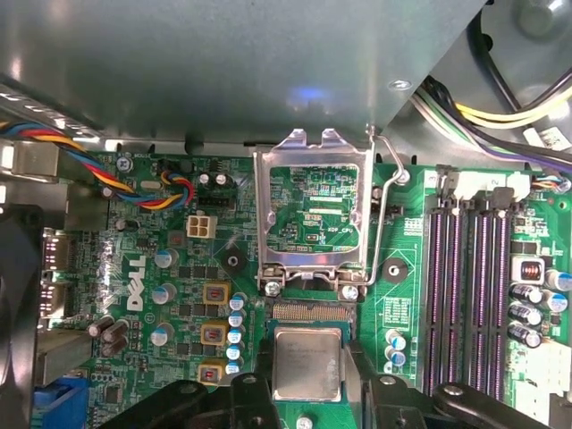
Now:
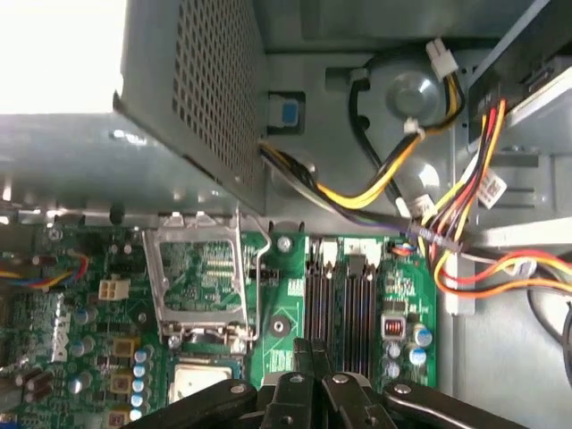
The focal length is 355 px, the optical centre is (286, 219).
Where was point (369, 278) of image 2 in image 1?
[501, 215]
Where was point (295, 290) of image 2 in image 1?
[412, 229]
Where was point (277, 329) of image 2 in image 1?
[392, 273]
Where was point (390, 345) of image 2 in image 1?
[530, 290]
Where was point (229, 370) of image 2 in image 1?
[339, 319]
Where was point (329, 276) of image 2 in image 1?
[456, 213]
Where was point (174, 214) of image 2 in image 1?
[296, 131]
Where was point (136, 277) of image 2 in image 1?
[224, 214]
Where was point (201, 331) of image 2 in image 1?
[309, 274]
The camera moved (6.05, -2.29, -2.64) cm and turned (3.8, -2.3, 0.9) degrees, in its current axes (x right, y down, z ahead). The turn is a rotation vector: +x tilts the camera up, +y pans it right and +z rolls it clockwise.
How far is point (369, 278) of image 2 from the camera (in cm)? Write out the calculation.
Same point in image 1: (501, 215)
Lens distortion: small
Without the rotation = (501, 215) rotated by (-3.8, 2.3, -0.9) degrees = (521, 235)
Shift in x = 521 − 369 = 152 px
Pixels from centre = 521 − 286 = 235 px
Depth = (focal length × move right − pixels from centre × move ahead) ÷ shift = (355 × 6.05 − 235 × (-2.64)) ÷ 152 = (2147.75 − (-620.4)) ÷ 152 = 2768.15 ÷ 152 = 18.2 cm
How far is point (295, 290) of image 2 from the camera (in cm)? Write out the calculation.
Same point in image 1: (412, 229)
Lens distortion: small
Without the rotation = (412, 229) rotated by (-3.8, 2.3, -0.9) degrees = (429, 251)
Shift in x = 429 − 295 = 134 px
Pixels from centre = 429 − 286 = 143 px
Depth = (focal length × move right − pixels from centre × move ahead) ÷ shift = (355 × 6.05 − 143 × (-2.64)) ÷ 134 = (2147.75 − (-377.52)) ÷ 134 = 2525.27 ÷ 134 = 18.8 cm
